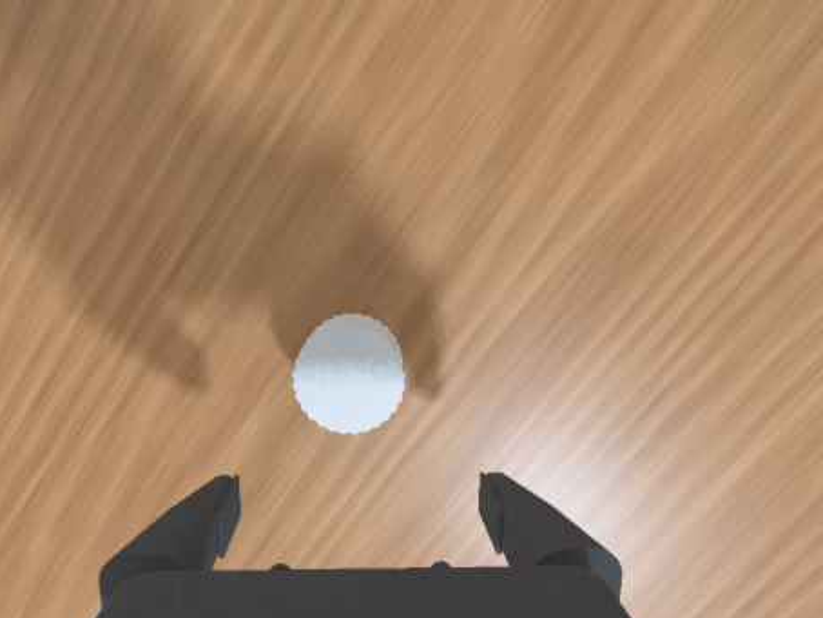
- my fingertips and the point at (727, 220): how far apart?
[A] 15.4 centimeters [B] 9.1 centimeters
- A
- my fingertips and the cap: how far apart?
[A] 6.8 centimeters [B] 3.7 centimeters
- B
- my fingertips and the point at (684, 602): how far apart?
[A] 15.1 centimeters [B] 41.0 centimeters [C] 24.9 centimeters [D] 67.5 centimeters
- A
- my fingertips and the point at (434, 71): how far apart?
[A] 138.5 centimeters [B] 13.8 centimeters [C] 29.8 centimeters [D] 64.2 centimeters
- B
